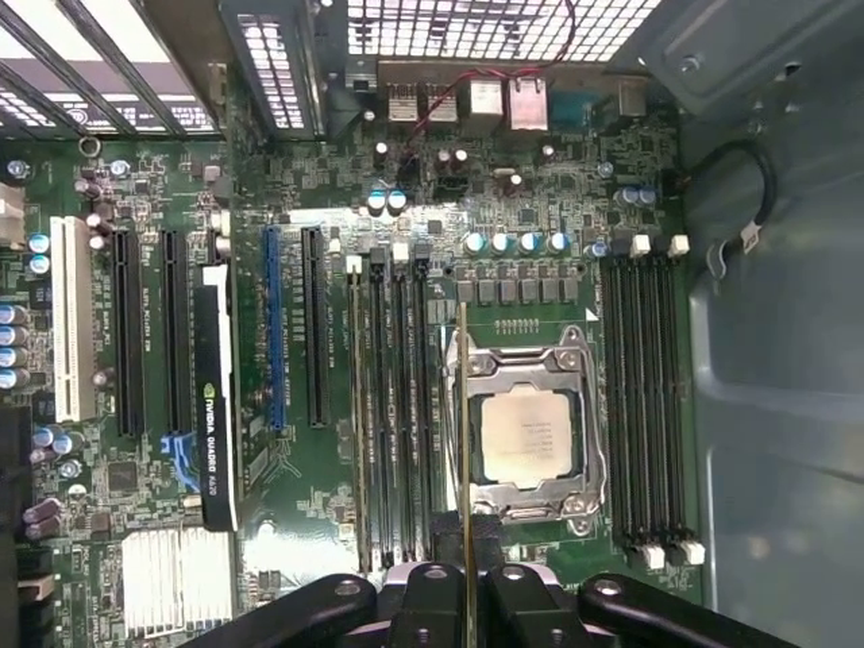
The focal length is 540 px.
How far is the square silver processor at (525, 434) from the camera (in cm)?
25.4
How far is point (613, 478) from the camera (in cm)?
26.1
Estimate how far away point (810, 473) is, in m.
0.20
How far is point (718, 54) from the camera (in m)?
0.19
